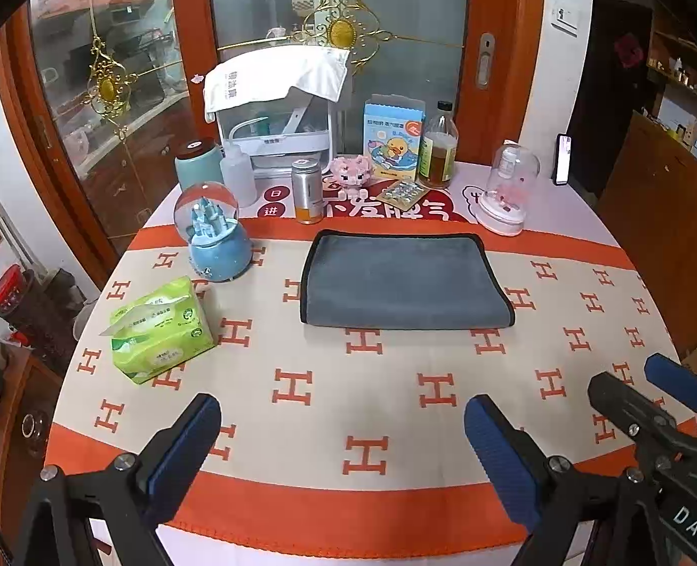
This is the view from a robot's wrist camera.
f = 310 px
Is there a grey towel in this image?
Yep.

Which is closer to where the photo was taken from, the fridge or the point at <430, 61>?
I don't see the fridge anywhere in the frame.

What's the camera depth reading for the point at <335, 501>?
The depth is 25.8 centimeters.

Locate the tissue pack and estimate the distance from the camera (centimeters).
<160, 331>, 32.5 centimeters

